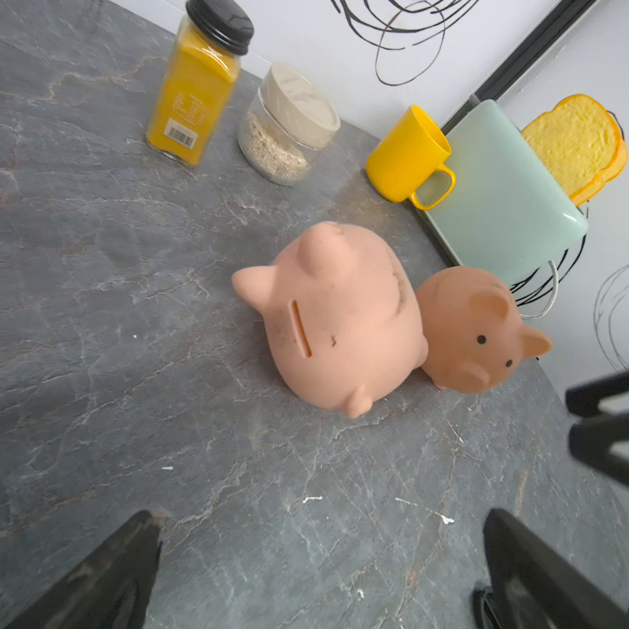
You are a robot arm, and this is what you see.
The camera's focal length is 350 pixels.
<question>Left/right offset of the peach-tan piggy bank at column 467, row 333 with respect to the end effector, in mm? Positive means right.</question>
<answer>124</answer>
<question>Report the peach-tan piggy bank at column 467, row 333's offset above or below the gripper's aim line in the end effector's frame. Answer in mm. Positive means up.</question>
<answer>-56</answer>
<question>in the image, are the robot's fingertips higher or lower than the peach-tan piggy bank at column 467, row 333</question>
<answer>lower</answer>
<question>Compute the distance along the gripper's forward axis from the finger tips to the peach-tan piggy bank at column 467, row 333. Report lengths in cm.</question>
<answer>19.6</answer>
